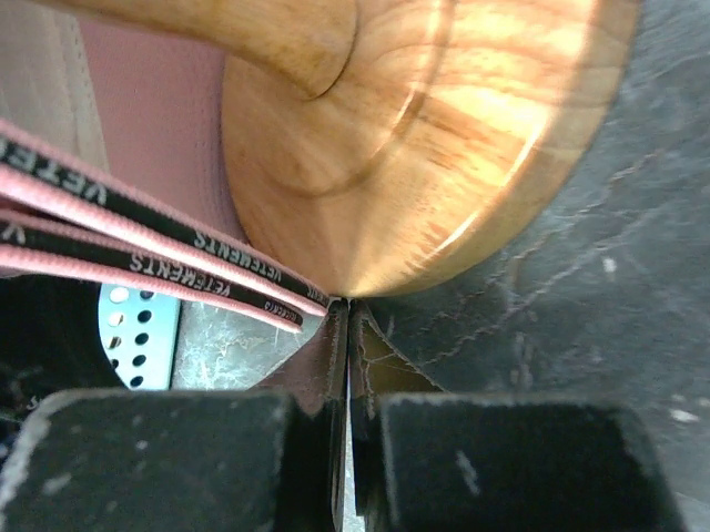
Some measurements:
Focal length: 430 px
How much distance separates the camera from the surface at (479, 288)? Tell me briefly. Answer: Roughly 12.8 cm from the viewpoint.
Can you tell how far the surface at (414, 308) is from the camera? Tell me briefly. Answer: It's 14.4 cm away.
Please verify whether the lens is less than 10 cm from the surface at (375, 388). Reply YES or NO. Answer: YES.
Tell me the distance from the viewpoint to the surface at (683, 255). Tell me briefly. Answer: Around 8.7 cm.
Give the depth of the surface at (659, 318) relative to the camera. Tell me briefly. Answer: It's about 8.9 cm away.
